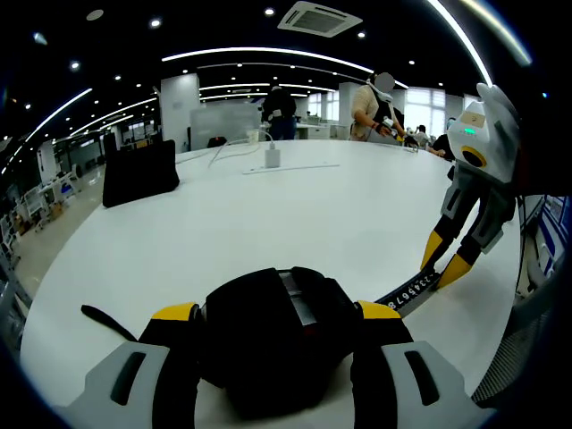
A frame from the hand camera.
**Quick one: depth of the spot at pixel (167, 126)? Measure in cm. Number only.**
393.4

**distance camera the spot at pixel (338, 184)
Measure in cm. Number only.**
41.9

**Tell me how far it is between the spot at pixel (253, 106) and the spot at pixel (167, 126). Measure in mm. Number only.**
4347

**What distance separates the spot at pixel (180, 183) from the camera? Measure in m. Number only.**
0.454

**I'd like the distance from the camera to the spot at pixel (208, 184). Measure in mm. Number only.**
431

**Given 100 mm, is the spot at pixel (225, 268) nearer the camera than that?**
No.

